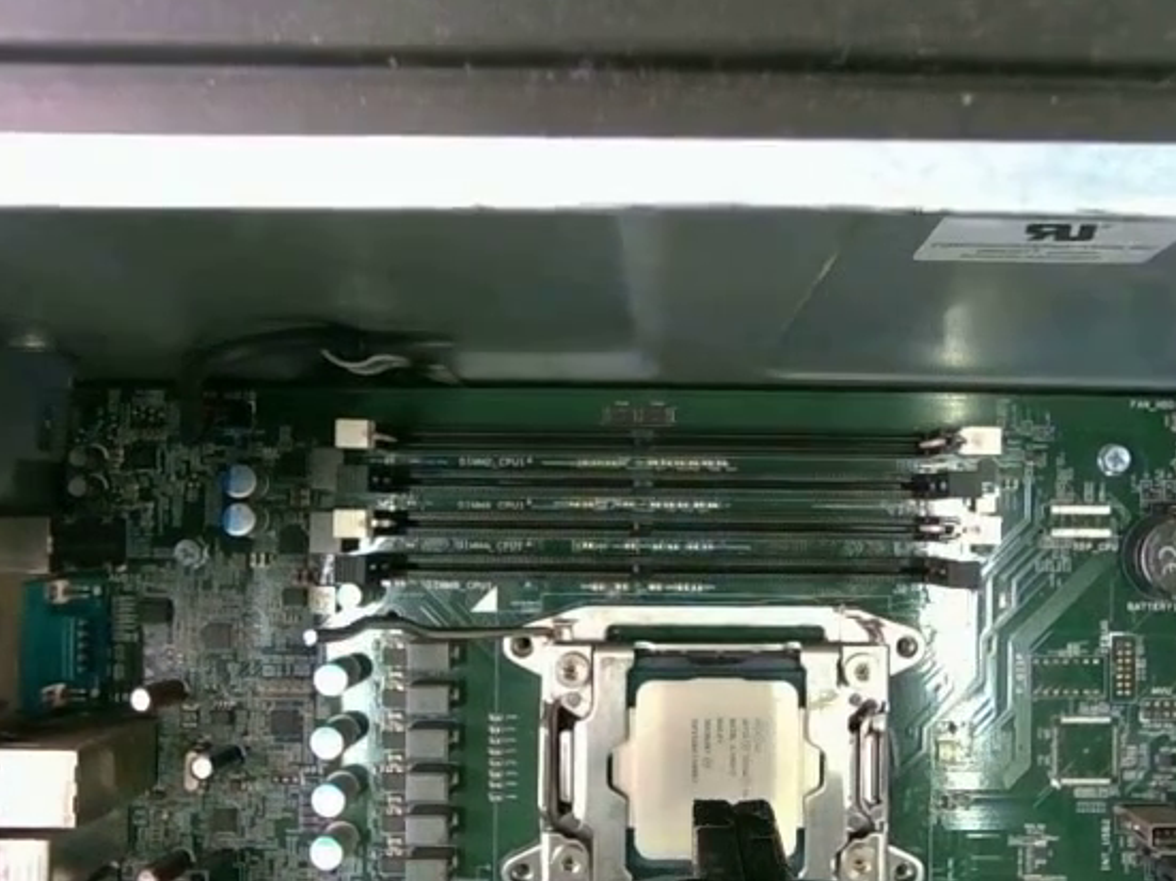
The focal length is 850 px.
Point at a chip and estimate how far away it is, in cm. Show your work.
Position in the image: (713, 739)
Edge pixels: (615, 772), (802, 763)
Size in pixels = sqrt((802 - 615)^2 + (772 - 763)^2) = 187 px
Physical size ≈ 4.4 cm
Depth = focal length * physical size / size in pixels = 850 * 4.4 / 187 = 20.0 cm
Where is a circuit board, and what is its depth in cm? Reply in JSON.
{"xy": [1093, 679], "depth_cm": 20.9}
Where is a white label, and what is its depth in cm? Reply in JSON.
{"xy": [999, 242], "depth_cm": 10.4}
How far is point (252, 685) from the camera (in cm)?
20.6
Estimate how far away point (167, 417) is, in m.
0.21
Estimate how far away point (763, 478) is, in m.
0.21
